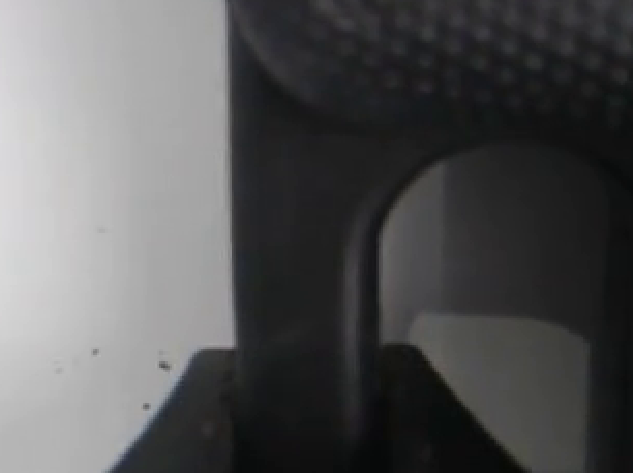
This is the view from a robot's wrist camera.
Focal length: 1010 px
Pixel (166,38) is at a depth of 121 millimeters.
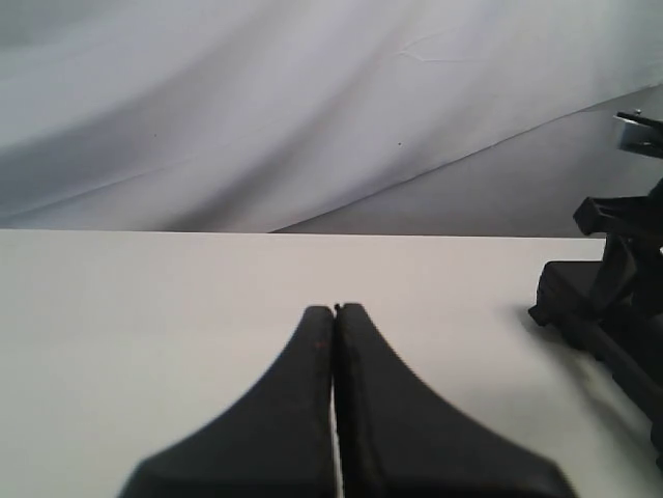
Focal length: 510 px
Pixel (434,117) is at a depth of 925 millimeters.
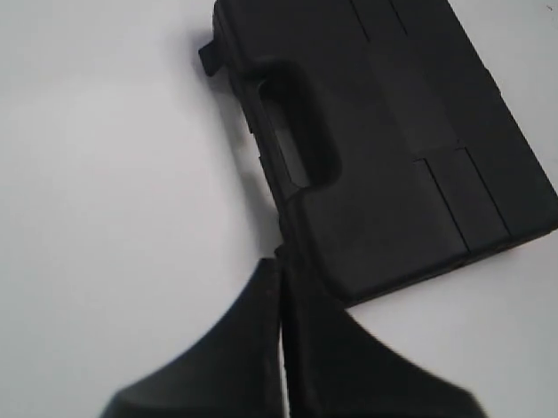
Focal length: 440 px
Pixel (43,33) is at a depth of 364 millimeters.
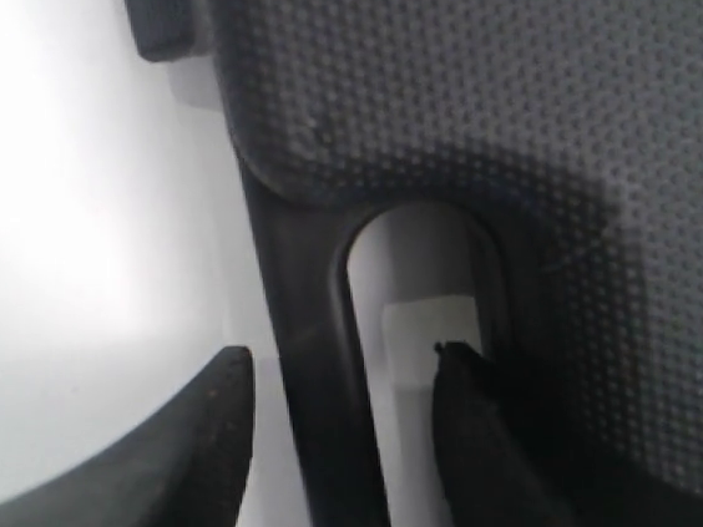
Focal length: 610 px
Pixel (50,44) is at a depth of 123 millimeters.
